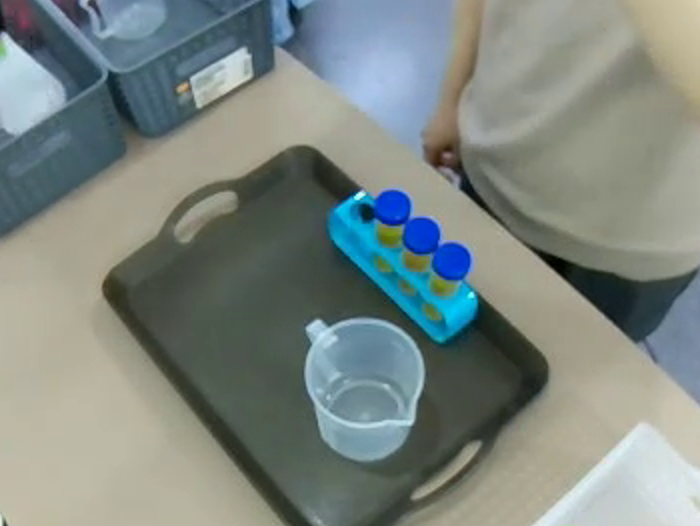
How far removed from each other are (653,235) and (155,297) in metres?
0.532

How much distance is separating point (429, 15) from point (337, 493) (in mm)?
2034

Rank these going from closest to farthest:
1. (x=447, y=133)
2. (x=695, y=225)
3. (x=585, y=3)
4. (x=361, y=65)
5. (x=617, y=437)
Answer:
(x=585, y=3)
(x=617, y=437)
(x=695, y=225)
(x=447, y=133)
(x=361, y=65)

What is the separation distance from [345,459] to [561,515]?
0.670 ft

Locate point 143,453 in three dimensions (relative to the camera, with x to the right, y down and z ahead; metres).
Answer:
(-0.199, 0.180, 0.663)

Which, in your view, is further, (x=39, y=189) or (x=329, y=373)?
(x=39, y=189)

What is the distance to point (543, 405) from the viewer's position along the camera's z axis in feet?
2.221

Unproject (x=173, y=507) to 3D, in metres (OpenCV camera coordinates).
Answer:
(-0.164, 0.224, 0.633)

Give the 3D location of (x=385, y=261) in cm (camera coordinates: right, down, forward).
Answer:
(3.4, -0.2, 70.2)

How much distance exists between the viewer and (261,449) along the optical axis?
658mm

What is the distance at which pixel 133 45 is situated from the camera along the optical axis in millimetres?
964

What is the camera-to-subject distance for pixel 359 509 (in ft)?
2.051

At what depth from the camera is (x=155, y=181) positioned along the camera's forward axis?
84.1cm

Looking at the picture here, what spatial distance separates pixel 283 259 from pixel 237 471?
0.762ft

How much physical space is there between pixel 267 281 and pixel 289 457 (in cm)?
19.2

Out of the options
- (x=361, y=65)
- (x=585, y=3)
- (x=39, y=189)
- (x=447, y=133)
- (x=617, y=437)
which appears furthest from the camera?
(x=361, y=65)

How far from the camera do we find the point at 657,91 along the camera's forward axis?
60.3cm

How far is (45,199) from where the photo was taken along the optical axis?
816mm

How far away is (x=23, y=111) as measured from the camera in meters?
0.785

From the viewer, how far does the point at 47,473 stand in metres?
0.653

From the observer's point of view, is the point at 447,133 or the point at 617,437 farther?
the point at 447,133

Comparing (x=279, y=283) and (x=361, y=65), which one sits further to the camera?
(x=361, y=65)

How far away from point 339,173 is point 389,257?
144 mm
